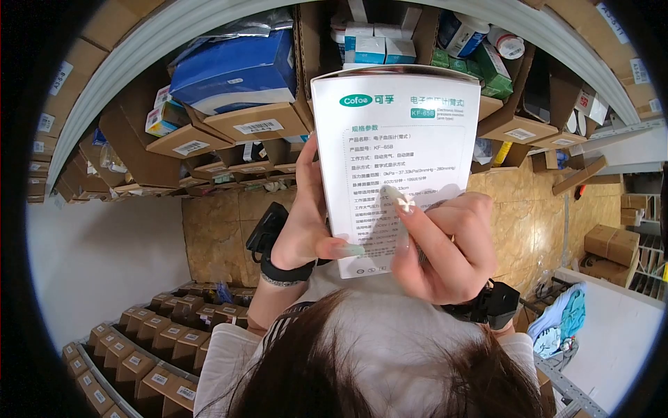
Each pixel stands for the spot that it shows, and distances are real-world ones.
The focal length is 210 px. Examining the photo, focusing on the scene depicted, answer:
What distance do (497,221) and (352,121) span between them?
67.68 inches

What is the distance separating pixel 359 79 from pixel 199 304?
1281 mm

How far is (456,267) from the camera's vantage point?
0.400ft

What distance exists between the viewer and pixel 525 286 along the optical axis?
1.481 metres

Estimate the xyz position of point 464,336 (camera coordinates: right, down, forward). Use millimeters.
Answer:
(106, 117, 159)

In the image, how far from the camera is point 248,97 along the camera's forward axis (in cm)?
20.2

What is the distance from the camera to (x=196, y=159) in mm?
506

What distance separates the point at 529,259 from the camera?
1.461 metres

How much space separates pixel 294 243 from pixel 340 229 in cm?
6.1

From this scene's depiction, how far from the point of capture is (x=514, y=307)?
0.132 meters

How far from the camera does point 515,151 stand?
1.716ft

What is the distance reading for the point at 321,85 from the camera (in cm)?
9.6

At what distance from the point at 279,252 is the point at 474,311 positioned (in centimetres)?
20.1

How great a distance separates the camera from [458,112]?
0.110 m

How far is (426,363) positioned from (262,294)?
0.215m

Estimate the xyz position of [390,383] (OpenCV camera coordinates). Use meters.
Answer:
(0.029, 0.136, 0.130)

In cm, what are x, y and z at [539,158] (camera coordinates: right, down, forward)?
(161.8, -48.1, 129.4)

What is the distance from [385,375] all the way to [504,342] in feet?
0.603

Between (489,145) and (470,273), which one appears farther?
(489,145)
